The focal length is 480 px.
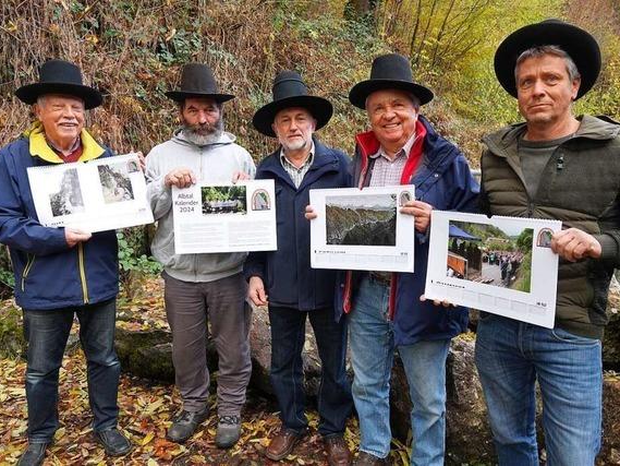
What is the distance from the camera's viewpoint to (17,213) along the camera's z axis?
3258 mm

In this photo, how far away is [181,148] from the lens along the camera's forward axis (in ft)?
12.0

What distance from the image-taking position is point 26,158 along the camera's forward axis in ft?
10.8

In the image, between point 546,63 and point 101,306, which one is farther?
point 101,306

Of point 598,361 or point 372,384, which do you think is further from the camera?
point 372,384

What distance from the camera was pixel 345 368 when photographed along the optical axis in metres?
3.67

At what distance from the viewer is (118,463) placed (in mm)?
3692

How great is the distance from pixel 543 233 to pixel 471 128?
11944 millimetres

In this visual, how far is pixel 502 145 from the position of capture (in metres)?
2.42

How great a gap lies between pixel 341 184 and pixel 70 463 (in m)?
2.93

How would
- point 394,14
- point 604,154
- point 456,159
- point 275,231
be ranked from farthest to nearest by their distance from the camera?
point 394,14, point 275,231, point 456,159, point 604,154

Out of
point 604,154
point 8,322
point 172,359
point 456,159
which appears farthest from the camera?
point 8,322

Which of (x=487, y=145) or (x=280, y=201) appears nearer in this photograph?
(x=487, y=145)

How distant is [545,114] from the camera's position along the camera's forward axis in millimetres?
2178

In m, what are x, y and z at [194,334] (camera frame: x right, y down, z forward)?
(-0.90, 0.80, 3.77)

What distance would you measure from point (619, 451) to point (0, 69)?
25.9 feet

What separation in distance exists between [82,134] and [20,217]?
735 millimetres

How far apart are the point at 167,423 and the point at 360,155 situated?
2844 millimetres

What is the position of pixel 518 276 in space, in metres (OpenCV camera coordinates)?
(1.00, 0.21, 2.25)

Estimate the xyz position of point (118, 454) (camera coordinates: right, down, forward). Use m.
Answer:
(-1.48, 1.71, 3.74)

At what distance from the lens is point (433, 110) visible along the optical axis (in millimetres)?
12855

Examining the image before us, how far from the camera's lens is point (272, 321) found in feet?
11.5

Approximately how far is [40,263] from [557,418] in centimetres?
328
